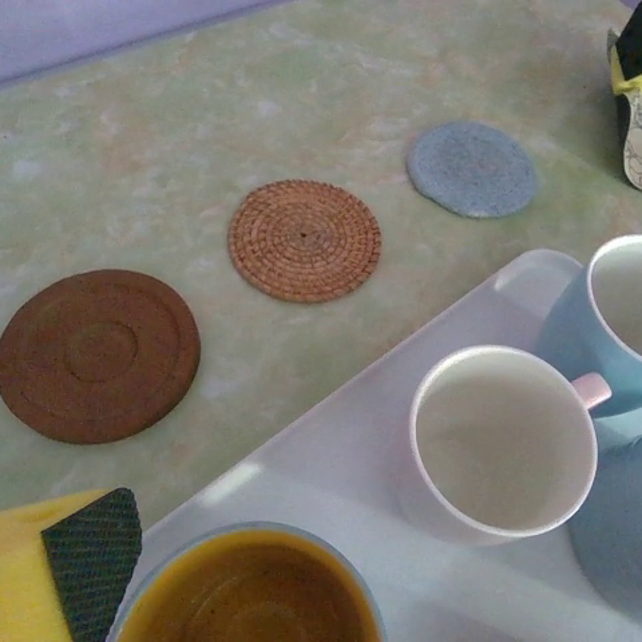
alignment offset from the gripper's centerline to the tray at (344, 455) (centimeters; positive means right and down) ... (-2.7, 14.4)
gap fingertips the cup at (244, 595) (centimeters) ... 20.4
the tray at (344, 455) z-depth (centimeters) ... 30.4
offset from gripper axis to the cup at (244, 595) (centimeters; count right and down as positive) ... (-7.1, 17.0)
